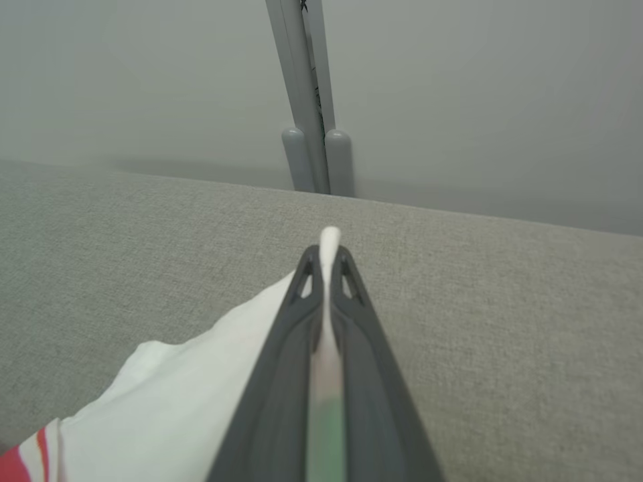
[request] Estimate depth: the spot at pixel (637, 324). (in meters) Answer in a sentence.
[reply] From the lens, the spot at pixel (637, 324) is about 0.159 m away.
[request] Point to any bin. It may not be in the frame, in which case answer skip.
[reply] skip
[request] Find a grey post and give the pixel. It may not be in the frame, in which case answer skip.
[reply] (305, 101)
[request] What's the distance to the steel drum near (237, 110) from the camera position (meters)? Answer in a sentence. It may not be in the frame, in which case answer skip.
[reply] skip
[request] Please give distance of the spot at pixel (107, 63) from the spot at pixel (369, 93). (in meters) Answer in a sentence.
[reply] The segment joining the spot at pixel (107, 63) and the spot at pixel (369, 93) has a length of 0.430 m.
